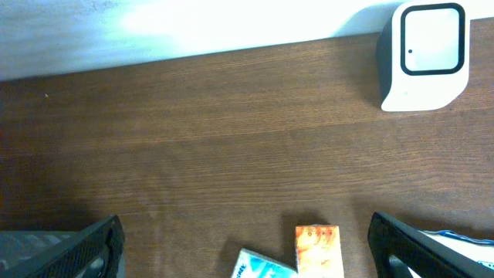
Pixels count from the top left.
Tell the distance of the fingers tips to the orange box located at 316,249.
1. 41.2 cm 2. 69.3 cm 3. 24.5 cm 4. 14.5 cm
3
Work out how far the scanner located at 424,57 is from the camera's viewpoint.
1. 43.7 cm 2. 86.7 cm 3. 61.6 cm 4. 31.1 cm
4
How far to the left or right of where the gripper is pointing is the scanner located at 424,57?
1. right by 22.1 cm 2. left by 22.1 cm
1
